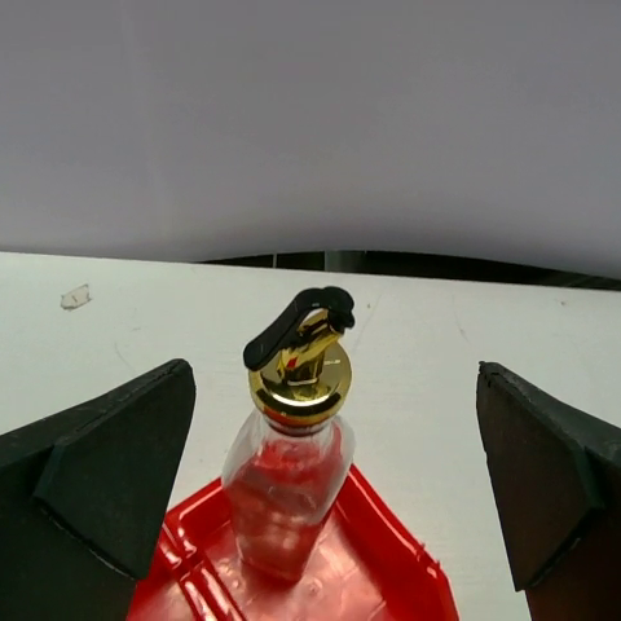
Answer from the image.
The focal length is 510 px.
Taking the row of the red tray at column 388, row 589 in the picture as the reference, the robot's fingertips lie above it.
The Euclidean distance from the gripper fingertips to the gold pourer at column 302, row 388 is 21 mm.
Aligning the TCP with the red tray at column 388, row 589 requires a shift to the right.
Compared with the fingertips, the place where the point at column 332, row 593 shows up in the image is lower.
